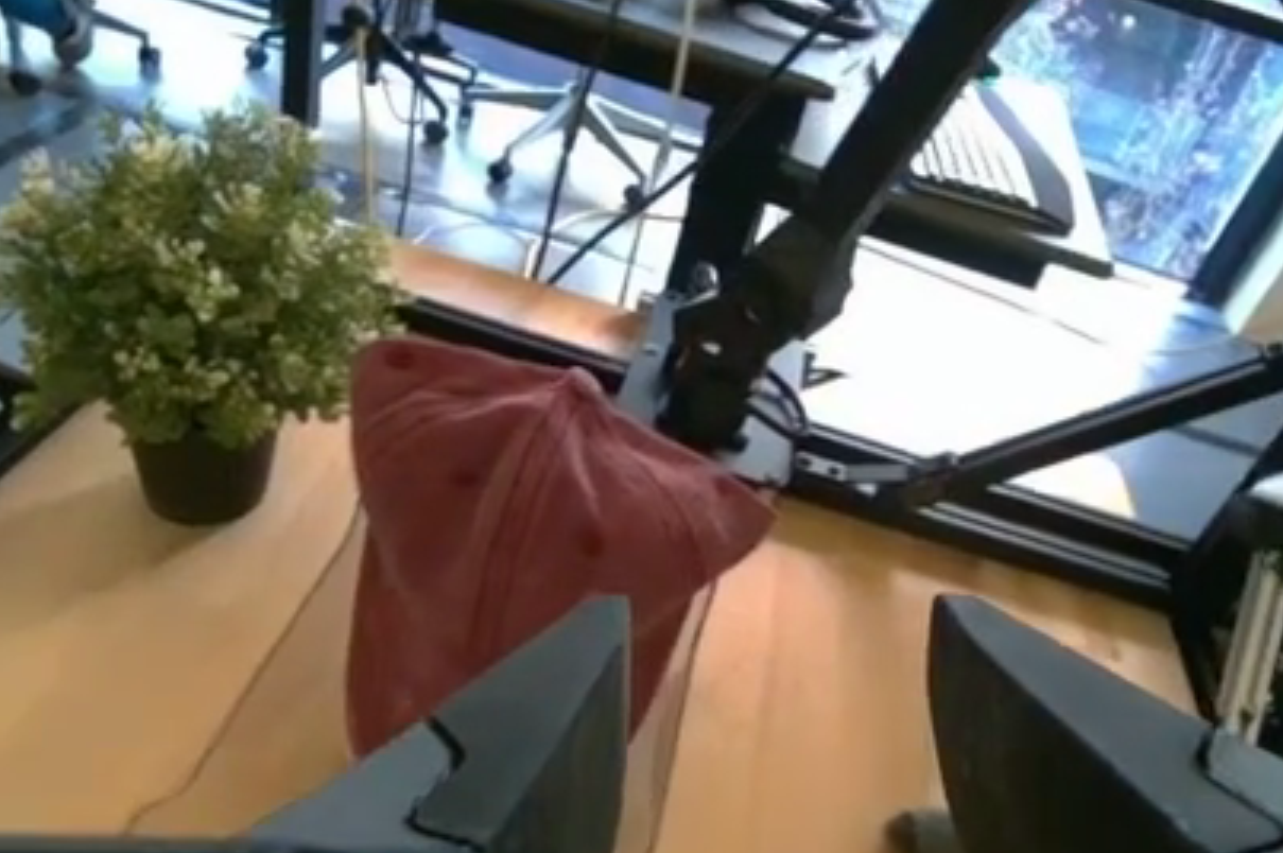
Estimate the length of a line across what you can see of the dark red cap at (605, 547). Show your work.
Real span ≈ 16.7 cm
Edges: (364, 547), (756, 547)
Span in the image = 756 − 364 = 392 px
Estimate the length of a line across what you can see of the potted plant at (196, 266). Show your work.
Real span ≈ 15.8 cm
Edges: (105, 407), (290, 121)
Span in the image = √((290 − 105)² + (407 − 121)²) = 341 px
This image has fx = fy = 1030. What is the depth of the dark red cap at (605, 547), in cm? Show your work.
Depth = focal length × real span / span in the image = 1030 × 16.7 / 392 = 43.9 cm
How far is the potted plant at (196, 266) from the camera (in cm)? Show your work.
Depth = focal length × real span / span in the image = 1030 × 15.8 / 341 = 47.7 cm
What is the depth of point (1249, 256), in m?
3.129
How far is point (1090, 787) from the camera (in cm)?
7.2
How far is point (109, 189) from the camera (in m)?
0.439
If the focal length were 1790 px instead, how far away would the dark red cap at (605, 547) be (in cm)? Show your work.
Depth = focal length × real span / span in the image = 1790 × 16.7 / 392 = 76.3 cm
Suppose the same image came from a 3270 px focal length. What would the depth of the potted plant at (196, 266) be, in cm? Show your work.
Depth = focal length × real span / span in the image = 3270 × 15.8 / 341 = 151.5 cm
